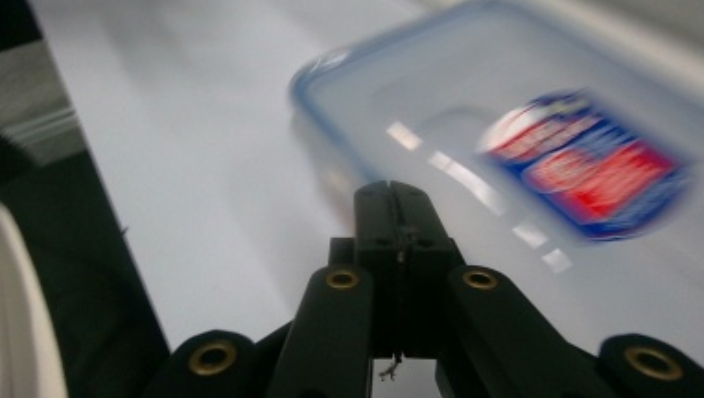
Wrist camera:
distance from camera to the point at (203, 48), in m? 0.280 m
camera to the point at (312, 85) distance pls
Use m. 0.254 m
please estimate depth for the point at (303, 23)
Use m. 0.297 m
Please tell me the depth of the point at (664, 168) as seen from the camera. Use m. 0.207 m
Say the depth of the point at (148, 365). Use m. 0.208 m
